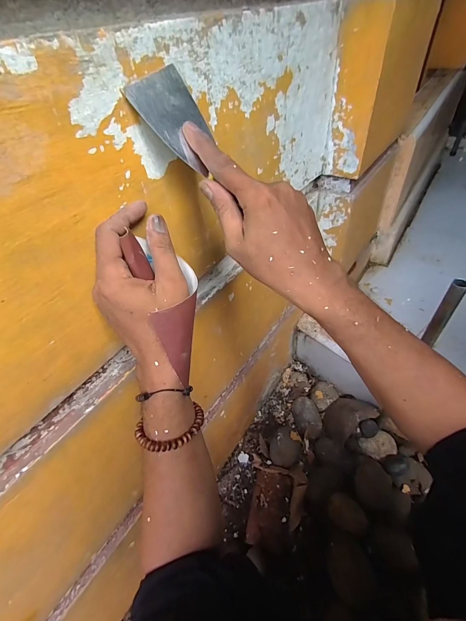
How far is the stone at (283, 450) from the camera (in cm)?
78.9
